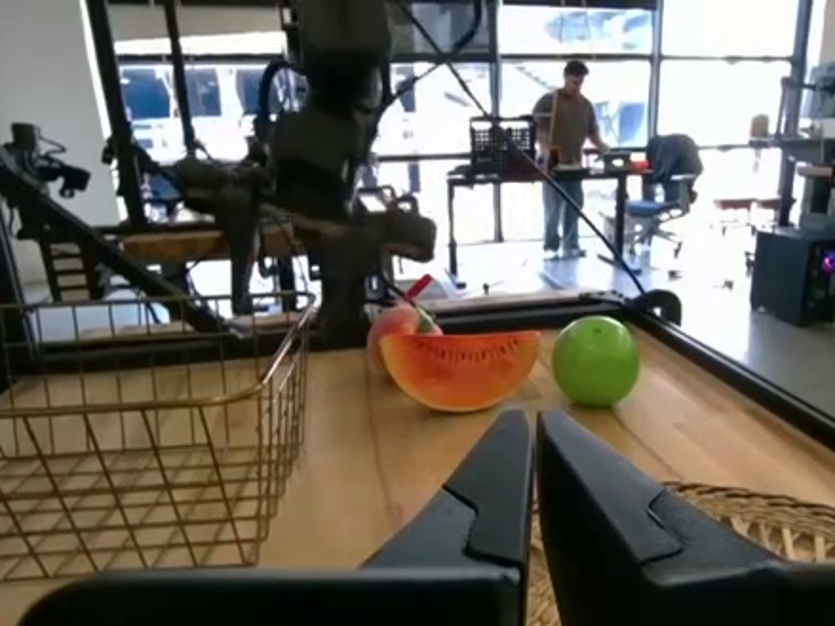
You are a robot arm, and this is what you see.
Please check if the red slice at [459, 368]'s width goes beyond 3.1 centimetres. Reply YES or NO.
YES
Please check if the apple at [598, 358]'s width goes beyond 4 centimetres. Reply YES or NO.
YES
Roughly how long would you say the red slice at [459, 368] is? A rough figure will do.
13 centimetres
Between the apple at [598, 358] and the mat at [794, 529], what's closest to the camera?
the mat
